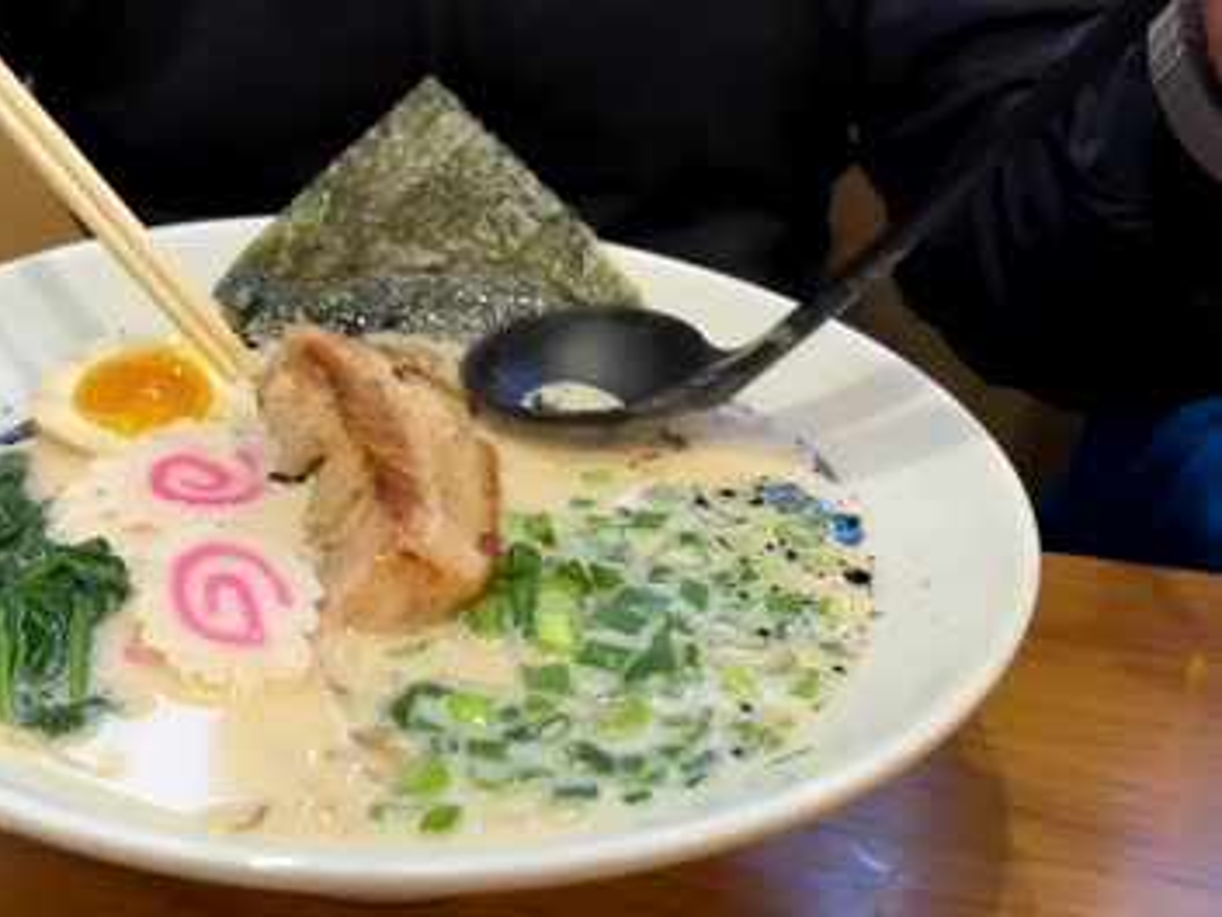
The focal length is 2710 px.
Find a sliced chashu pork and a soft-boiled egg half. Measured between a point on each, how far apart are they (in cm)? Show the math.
Sliced chashu pork: pixel (383, 481), depth ≈ 49.1 cm
Soft-boiled egg half: pixel (123, 394), depth ≈ 54.9 cm
Offset across the image ≈ 5.6 cm
Depth offset = 54.9 - 49.1 = 5.8 cm
Total distance = sqrt(offset across the image^2 + depth offset^2) = sqrt(5.6^2 + 5.8^2) = 8.1 cm
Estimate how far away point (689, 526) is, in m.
0.53
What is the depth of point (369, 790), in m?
0.45
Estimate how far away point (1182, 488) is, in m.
0.64
